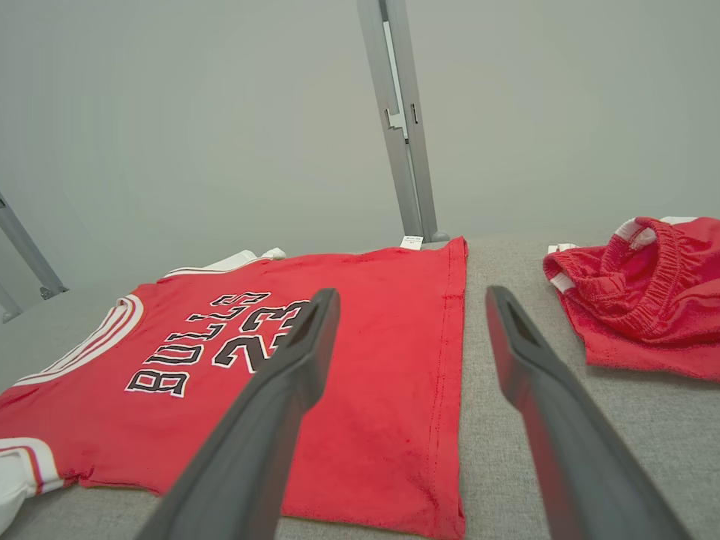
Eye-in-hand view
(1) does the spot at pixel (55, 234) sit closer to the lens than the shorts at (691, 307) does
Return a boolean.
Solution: false
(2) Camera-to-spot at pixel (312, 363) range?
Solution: roughly 3.2 inches
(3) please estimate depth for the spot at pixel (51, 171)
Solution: roughly 34.3 inches
